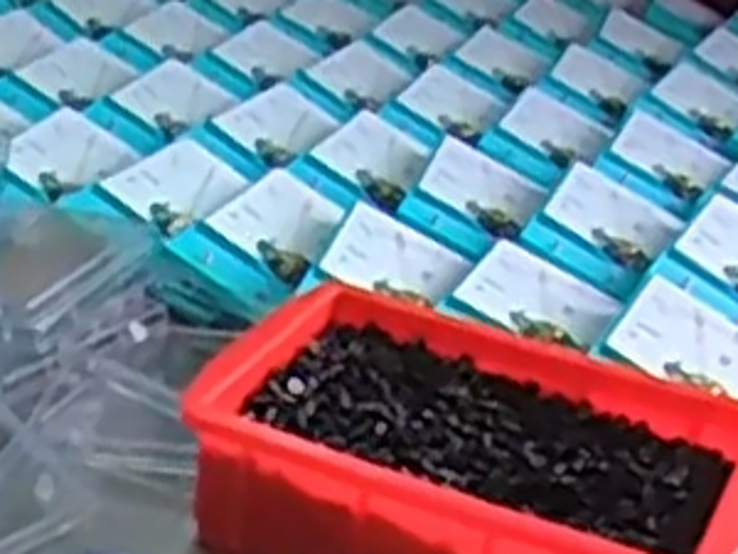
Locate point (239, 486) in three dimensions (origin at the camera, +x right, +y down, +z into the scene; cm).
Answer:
(-4.7, 7.6, 57.0)

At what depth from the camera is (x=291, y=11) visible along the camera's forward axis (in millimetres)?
1079

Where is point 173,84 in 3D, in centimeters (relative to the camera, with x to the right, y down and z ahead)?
(-11.4, -11.2, 91.4)

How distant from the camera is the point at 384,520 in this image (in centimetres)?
54.7

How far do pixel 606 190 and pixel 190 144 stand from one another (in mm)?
221

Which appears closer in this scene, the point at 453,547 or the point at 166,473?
the point at 453,547

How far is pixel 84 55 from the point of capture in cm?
93.0

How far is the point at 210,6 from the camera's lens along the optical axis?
3.490ft

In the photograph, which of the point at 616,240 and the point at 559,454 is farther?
the point at 616,240

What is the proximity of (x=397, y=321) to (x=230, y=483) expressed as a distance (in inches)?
4.84

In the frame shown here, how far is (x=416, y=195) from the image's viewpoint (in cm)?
81.1

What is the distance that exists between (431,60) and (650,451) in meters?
0.458

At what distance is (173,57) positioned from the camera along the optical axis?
0.945 m

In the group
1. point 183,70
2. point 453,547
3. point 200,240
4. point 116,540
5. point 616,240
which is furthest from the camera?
point 183,70

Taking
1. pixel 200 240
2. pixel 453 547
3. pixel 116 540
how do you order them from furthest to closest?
pixel 200 240 > pixel 116 540 > pixel 453 547

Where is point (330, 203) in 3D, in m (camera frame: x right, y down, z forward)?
(-0.019, -0.037, 0.780)

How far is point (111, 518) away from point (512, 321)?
19.9cm

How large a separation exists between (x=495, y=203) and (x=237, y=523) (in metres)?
0.306

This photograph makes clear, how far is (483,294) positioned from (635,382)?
0.335ft

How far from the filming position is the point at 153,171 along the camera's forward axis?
778 millimetres

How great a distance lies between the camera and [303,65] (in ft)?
3.202

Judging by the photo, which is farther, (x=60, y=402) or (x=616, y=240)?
(x=616, y=240)

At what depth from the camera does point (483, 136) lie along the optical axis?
2.925 ft
